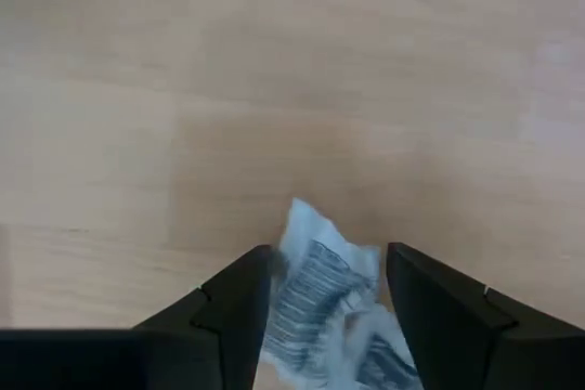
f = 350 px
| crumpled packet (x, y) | (319, 284) |
